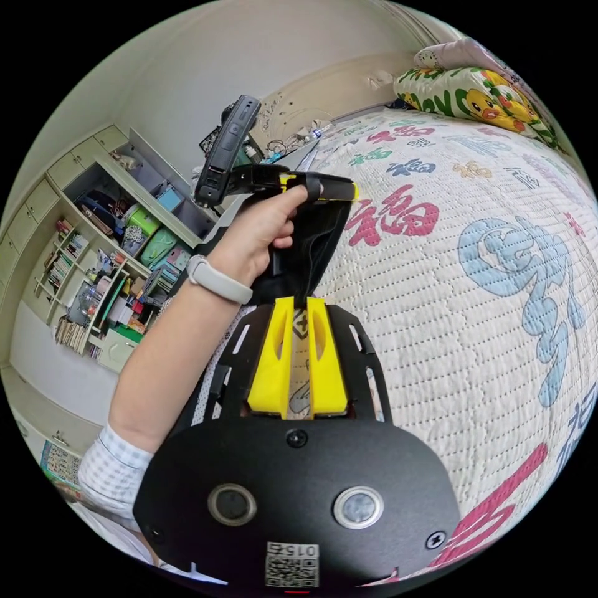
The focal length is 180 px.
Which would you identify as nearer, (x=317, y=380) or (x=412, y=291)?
(x=317, y=380)

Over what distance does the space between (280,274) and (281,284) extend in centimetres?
1.8

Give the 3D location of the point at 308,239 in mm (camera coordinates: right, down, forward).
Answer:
(12, -79, 209)

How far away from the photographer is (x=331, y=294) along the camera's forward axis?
17.5 cm

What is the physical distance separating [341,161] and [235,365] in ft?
1.709

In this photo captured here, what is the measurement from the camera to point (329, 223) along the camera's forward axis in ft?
0.719

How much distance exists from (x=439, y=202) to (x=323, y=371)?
0.231 metres

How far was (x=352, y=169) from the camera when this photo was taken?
1.001 feet

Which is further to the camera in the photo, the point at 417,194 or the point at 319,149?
the point at 319,149

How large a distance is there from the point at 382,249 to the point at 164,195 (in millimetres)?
3043

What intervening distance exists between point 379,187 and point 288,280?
8.10 inches

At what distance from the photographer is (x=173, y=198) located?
195.7 centimetres

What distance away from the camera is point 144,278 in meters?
1.662

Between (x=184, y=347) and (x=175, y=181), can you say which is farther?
(x=175, y=181)

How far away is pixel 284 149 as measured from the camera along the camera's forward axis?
3.653 ft

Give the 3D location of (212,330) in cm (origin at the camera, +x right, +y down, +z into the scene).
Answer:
(-9.1, 2.8, 17.1)

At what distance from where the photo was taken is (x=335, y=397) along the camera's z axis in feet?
0.200

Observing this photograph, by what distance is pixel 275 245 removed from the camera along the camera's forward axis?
20.2 centimetres

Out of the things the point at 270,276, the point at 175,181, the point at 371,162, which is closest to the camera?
the point at 270,276

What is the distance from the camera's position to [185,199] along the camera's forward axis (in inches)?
83.74

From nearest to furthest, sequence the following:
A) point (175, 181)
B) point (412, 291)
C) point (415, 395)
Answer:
point (415, 395) → point (412, 291) → point (175, 181)

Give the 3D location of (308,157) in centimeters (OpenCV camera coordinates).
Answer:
(4.0, -62.1, 60.0)

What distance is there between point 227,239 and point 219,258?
23 millimetres
